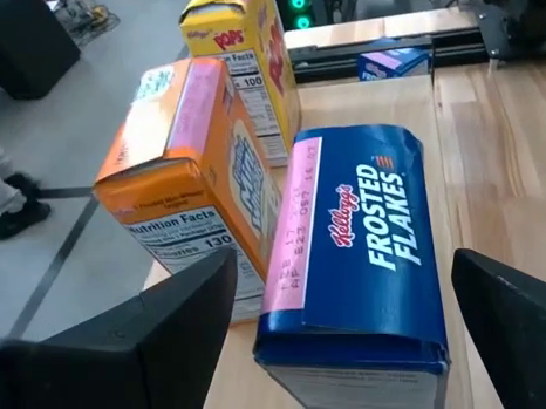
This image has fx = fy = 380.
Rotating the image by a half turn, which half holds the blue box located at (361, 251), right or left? left
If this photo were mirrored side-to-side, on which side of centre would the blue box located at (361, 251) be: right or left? left
